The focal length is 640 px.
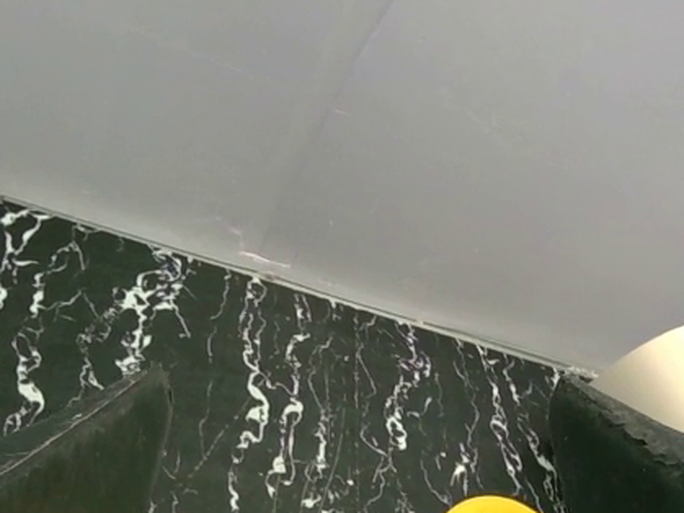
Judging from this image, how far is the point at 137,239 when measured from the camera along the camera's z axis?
769 mm

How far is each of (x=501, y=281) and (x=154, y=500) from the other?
0.53 meters

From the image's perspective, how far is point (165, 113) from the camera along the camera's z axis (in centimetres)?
69.5

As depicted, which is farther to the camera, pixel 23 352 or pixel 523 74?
pixel 523 74

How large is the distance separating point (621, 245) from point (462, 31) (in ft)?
1.23

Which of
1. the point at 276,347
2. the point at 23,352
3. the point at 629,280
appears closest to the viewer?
the point at 23,352

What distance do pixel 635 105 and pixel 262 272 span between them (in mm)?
477

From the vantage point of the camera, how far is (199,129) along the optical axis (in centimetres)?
71.0

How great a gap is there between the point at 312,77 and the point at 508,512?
19.73 inches

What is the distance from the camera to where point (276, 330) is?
2.502ft

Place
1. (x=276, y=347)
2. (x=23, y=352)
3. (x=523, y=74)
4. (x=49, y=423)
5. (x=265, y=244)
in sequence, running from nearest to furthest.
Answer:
(x=49, y=423), (x=23, y=352), (x=523, y=74), (x=276, y=347), (x=265, y=244)

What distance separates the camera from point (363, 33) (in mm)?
645

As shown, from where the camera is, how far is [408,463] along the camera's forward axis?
2.323 ft

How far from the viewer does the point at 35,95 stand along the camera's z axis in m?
0.68

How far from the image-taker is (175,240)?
78.8 centimetres

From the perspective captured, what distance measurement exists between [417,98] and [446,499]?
439mm

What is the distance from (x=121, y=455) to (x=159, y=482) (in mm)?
499

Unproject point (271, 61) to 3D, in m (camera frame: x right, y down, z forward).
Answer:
(-0.070, -0.195, 0.661)

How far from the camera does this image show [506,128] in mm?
716

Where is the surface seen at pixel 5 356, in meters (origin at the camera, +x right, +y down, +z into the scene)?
(-0.314, 0.094, 0.599)

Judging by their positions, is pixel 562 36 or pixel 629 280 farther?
pixel 629 280

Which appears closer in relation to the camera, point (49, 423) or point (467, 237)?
point (49, 423)

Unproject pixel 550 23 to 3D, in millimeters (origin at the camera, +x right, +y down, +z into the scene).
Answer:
(206, -228, 640)
